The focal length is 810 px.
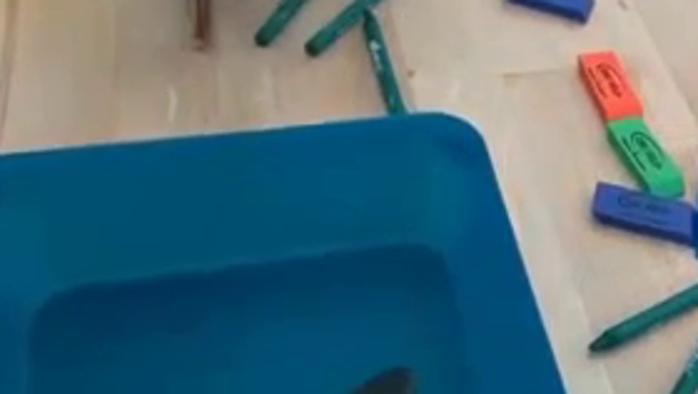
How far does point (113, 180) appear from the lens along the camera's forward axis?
304 millimetres

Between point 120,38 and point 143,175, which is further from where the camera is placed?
point 120,38

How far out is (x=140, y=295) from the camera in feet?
1.093

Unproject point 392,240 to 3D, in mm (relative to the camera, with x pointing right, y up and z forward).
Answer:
(20, -19, 343)

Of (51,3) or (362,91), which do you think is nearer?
(362,91)

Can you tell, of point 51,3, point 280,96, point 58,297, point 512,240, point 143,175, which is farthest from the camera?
point 51,3

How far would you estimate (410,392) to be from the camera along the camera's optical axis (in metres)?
0.097

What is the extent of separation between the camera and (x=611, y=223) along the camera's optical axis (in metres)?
0.348

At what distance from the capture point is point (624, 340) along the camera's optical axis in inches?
12.15

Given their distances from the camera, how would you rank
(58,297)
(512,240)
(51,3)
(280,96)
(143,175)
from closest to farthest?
(512,240) < (143,175) < (58,297) < (280,96) < (51,3)

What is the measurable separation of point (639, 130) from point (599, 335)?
0.116 metres

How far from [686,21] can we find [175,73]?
278 mm

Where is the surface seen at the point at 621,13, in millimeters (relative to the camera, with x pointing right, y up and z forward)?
(155, 104, 446)

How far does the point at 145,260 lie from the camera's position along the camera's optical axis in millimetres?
333

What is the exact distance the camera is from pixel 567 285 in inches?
13.02

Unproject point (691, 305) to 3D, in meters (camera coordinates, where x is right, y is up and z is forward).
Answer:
(0.144, -0.045, 0.319)

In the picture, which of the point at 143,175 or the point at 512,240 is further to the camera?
the point at 143,175

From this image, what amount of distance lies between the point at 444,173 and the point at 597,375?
0.099m

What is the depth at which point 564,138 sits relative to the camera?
0.385m

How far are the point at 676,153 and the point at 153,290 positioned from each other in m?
0.247

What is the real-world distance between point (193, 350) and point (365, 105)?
0.486 ft

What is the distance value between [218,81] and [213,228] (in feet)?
0.360

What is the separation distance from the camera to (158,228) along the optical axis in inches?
12.73
